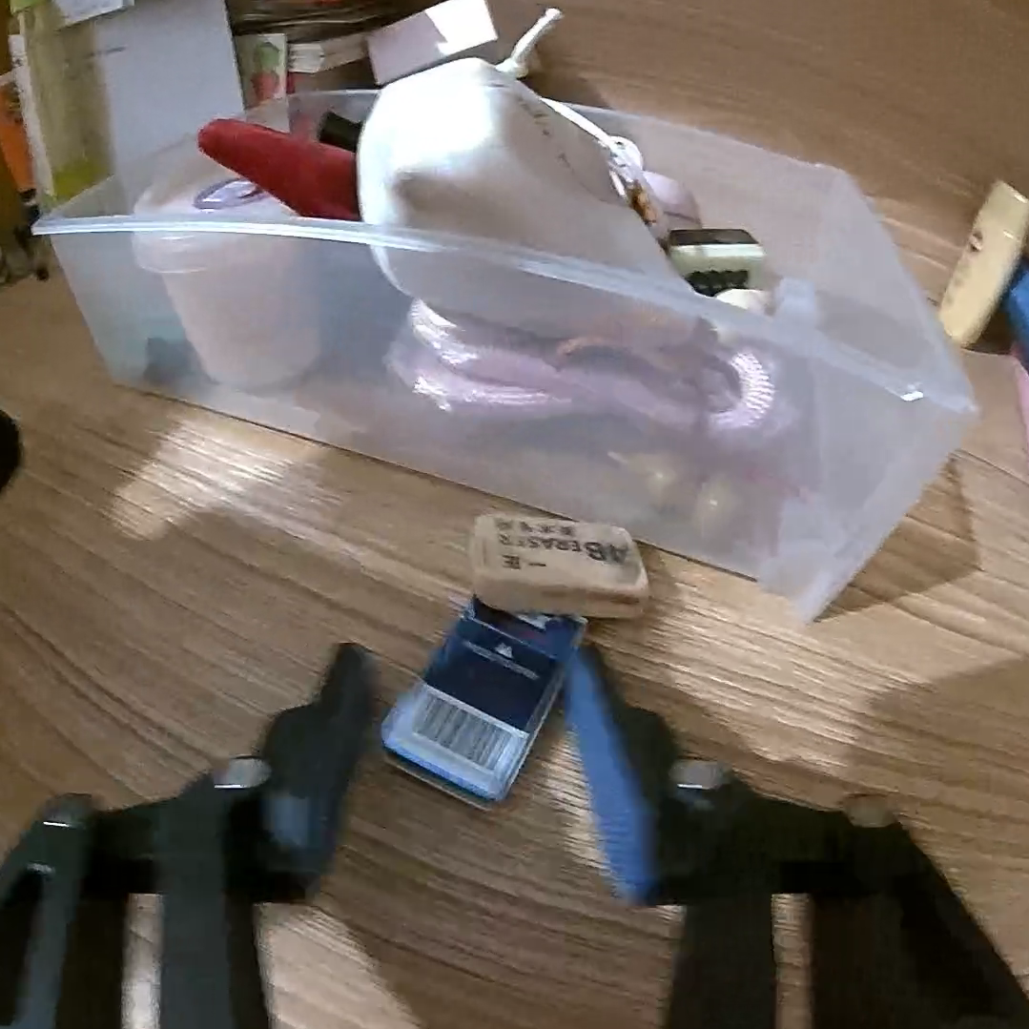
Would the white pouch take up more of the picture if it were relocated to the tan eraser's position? no
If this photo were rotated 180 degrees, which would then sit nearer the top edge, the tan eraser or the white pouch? the tan eraser
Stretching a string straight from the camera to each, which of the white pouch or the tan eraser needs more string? the tan eraser
